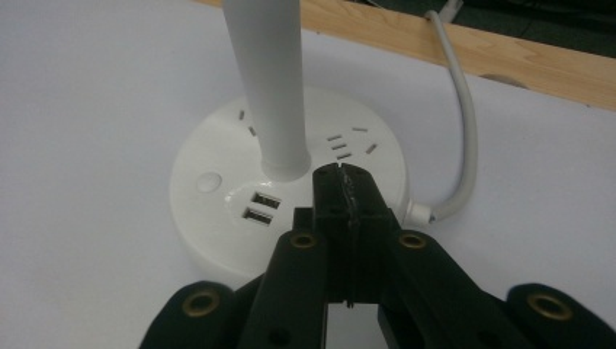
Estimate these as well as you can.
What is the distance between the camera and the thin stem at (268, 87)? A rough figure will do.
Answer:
Estimated at 11 cm.
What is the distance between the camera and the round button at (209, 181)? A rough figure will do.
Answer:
Estimated at 15 cm.
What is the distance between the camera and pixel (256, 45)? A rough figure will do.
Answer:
Estimated at 9 cm.
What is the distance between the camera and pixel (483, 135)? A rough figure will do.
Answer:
Estimated at 20 cm.
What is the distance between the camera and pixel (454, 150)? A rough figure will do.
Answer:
Estimated at 19 cm.
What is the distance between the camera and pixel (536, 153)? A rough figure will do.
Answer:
Estimated at 19 cm.
